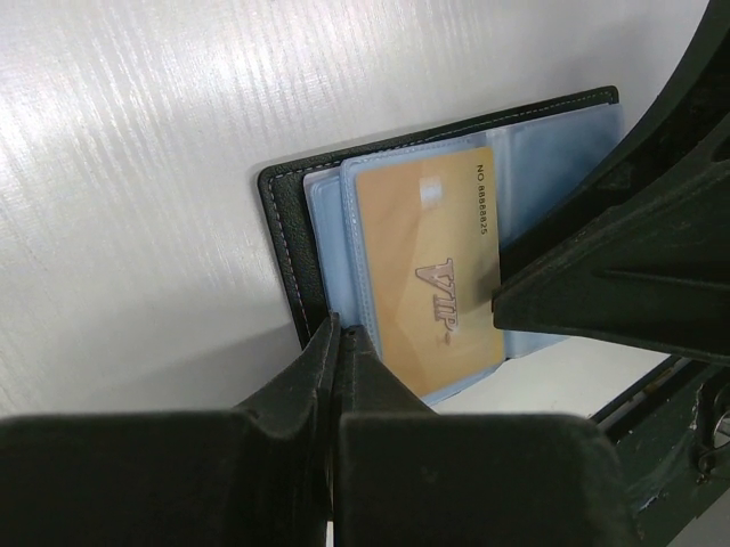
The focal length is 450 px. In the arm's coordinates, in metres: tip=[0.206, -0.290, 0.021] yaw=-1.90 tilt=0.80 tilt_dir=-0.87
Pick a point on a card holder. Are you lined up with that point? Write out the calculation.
Card holder: at (280, 181)
Spot straight below the gripper: (339, 328)
Error right in the image: about -0.020 m
Error up in the image: about 0.050 m
Image right, in the arm's axes = (cos(yaw), sin(yaw)) = (cos(-1.90), sin(-1.90)) = (-0.323, -0.946)
Image up, in the arm's axes = (-sin(yaw), cos(yaw)) = (0.946, -0.323)
Move = error right * image right + error up * image up = -0.020 * (-0.323, -0.946) + 0.050 * (0.946, -0.323) = (0.054, 0.003) m
Target = tip + move = (0.206, -0.290) + (0.054, 0.003) = (0.260, -0.287) m
Length of the move = sqrt(0.054^2 + 0.003^2) = 0.054 m
Lined up (within 0.02 m)? 0.054 >= 0.02, so no
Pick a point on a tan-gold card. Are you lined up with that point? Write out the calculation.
Tan-gold card: at (427, 210)
Spot straight below the gripper: (339, 328)
Error right in the image: about 0.026 m
Error up in the image: about 0.041 m
Image right, in the arm's axes = (cos(yaw), sin(yaw)) = (cos(-1.90), sin(-1.90)) = (-0.323, -0.946)
Image up, in the arm's axes = (-sin(yaw), cos(yaw)) = (0.946, -0.323)
Move = error right * image right + error up * image up = 0.026 * (-0.323, -0.946) + 0.041 * (0.946, -0.323) = (0.030, -0.038) m
Target = tip + move = (0.206, -0.290) + (0.030, -0.038) = (0.236, -0.328) m
Length of the move = sqrt(0.030^2 + (-0.038)^2) = 0.048 m
Lined up (within 0.02 m)? 0.048 >= 0.02, so no
